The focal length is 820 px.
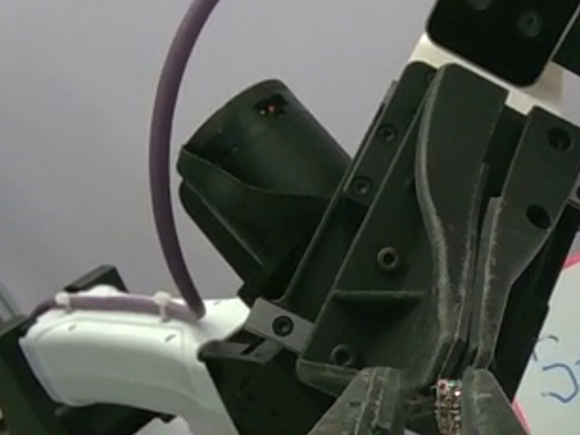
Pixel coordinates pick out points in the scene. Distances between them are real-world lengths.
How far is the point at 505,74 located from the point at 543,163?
0.175 feet

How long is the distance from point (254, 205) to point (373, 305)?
0.349ft

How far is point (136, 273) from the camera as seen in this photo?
0.81 metres

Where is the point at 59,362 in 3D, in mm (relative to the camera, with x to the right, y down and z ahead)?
(-130, 85, 507)

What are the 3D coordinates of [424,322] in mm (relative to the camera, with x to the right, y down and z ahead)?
(32, 25, 194)

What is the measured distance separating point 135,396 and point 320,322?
0.902ft

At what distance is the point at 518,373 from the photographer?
23.8 cm

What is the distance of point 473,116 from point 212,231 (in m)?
0.15

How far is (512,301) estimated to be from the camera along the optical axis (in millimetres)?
231

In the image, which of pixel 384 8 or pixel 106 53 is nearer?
pixel 384 8

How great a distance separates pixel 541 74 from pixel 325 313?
0.11 metres

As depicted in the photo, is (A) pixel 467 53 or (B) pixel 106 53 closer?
(A) pixel 467 53

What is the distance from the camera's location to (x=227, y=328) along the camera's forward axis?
41.5 cm

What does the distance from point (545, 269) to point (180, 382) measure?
24.1 centimetres

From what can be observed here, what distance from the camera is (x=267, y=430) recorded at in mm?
373

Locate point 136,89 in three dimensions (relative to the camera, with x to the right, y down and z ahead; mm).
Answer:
(-128, -110, 768)

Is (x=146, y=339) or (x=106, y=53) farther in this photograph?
(x=106, y=53)

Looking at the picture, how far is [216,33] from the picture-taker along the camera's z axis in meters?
0.74

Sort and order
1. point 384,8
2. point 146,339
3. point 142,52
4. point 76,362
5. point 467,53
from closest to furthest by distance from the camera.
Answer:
point 467,53
point 146,339
point 76,362
point 384,8
point 142,52

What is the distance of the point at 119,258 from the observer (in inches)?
31.75

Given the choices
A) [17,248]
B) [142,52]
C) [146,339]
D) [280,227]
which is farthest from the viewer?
[17,248]

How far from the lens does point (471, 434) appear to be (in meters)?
0.10

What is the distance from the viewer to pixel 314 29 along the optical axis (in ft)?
2.38
